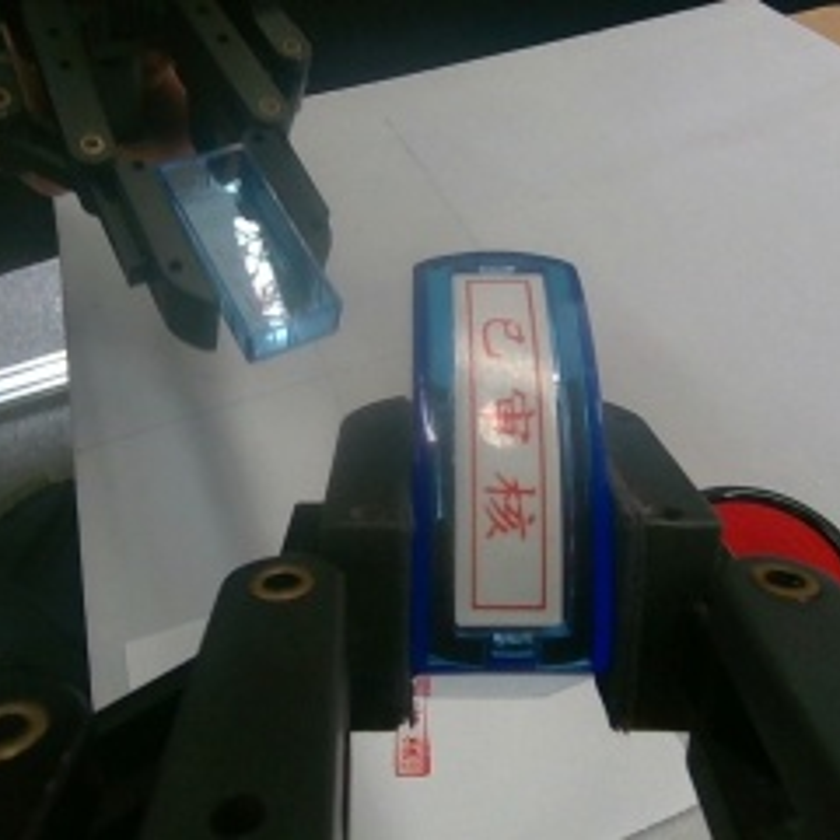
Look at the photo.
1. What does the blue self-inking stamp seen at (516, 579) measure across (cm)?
2.1 centimeters
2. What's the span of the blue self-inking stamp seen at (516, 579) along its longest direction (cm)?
5.1 centimeters
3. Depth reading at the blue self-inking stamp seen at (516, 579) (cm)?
8.4 centimeters
